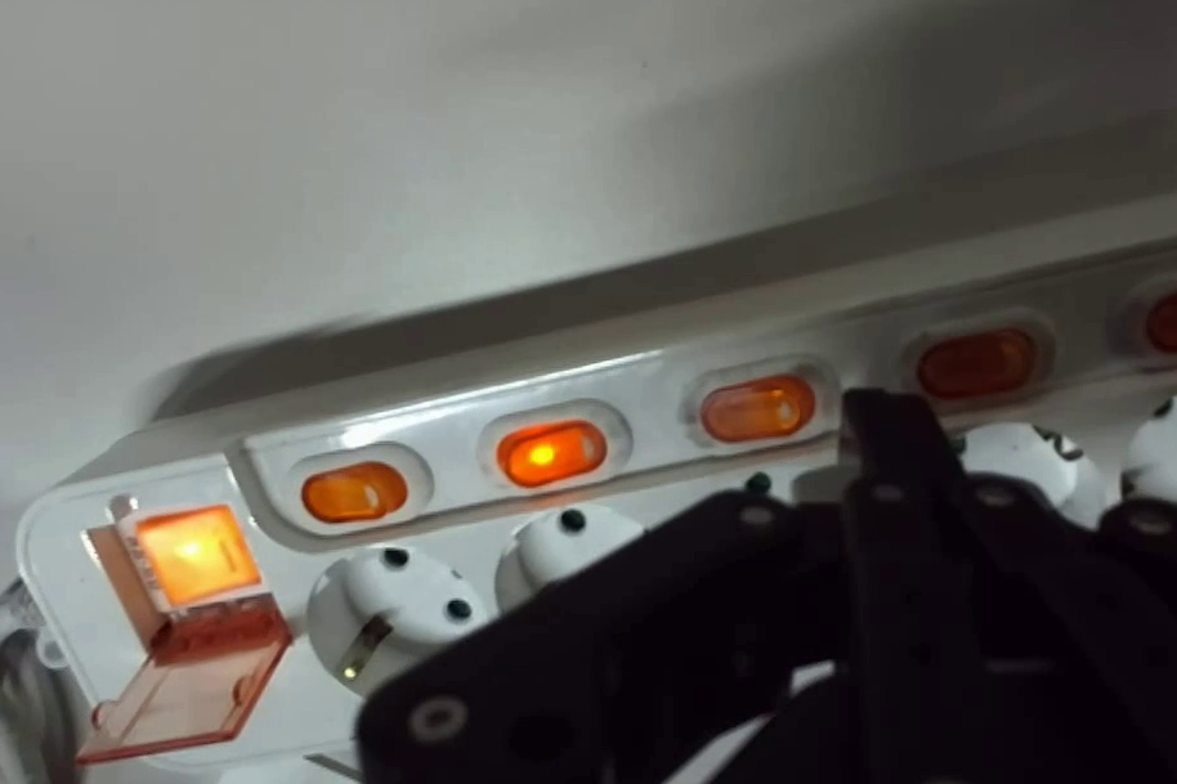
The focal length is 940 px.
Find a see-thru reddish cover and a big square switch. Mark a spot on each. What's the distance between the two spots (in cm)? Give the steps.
See-thru reddish cover: at (193, 688), depth ~ 19.2 cm
Big square switch: at (196, 555), depth ~ 19.9 cm
Difference in the image plane ~ 2.6 cm
Depth difference = 19.9 - 19.2 = 0.7 cm
Distance = sqrt(difference in the image plane**2 + depth difference**2) = sqrt(2.6**2 + 0.7**2) = 2.7 cm
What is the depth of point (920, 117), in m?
0.197
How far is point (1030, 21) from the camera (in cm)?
19.0
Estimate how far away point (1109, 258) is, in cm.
17.0
